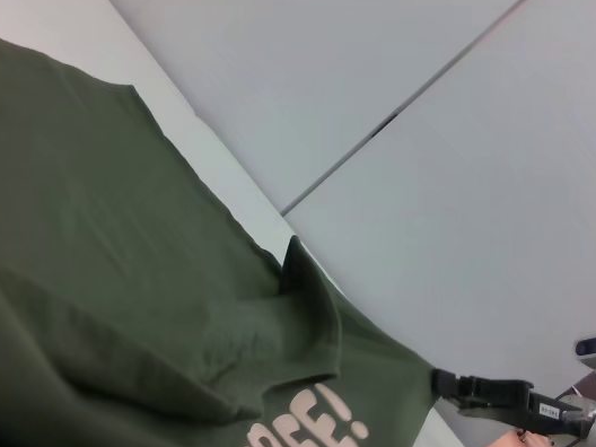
From the viewpoint of this photo, point column 595, row 266 is eighty-four centimetres away.
The distance of point column 82, row 53 from point column 488, row 136 is about fifty centimetres.
Point column 595, row 266 and point column 40, row 221 are sixty-seven centimetres apart.
